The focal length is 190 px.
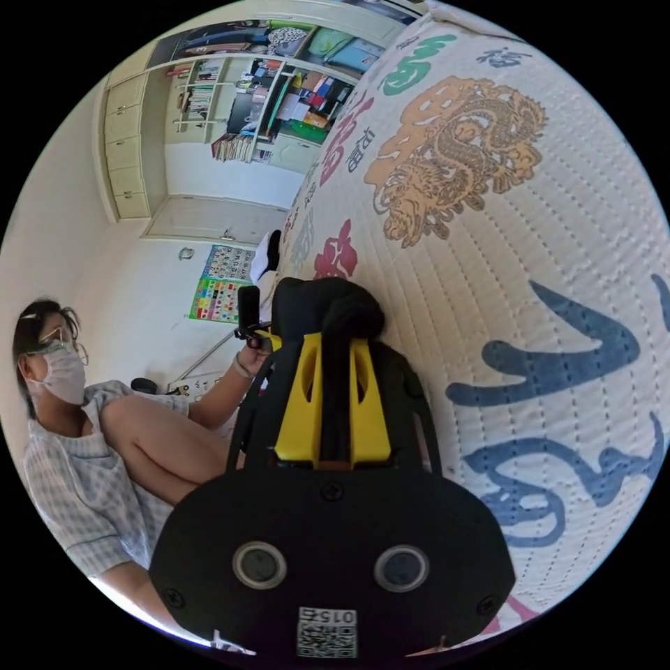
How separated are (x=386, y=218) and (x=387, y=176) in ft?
0.170

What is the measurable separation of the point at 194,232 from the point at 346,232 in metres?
2.736

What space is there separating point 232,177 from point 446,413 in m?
3.243

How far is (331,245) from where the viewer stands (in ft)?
0.794

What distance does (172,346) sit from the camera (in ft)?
4.936

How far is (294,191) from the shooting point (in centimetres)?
237.0

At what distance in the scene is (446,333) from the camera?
90mm

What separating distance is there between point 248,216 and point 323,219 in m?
2.838

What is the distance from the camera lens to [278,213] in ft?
8.434

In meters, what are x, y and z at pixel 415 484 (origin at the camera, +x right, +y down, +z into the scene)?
(0.023, 0.041, 0.045)

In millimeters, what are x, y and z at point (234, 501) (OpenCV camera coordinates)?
(-28, 44, 39)

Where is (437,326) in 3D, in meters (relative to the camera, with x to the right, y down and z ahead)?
(0.054, -0.008, 0.095)

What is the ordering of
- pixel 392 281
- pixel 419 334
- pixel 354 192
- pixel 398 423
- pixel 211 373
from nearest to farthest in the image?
pixel 398 423, pixel 419 334, pixel 392 281, pixel 354 192, pixel 211 373

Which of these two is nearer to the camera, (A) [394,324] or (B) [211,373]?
(A) [394,324]

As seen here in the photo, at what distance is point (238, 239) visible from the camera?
214.1 cm

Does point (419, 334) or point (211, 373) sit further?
point (211, 373)

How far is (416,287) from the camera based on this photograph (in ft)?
0.362

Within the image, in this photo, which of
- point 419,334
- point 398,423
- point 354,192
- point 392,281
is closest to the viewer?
point 398,423

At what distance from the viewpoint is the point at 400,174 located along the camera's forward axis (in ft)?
0.406

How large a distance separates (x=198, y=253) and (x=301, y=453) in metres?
2.635

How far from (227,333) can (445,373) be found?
2.067 metres

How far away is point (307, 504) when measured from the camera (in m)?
0.041

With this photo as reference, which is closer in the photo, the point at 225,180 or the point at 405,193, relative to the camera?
the point at 405,193
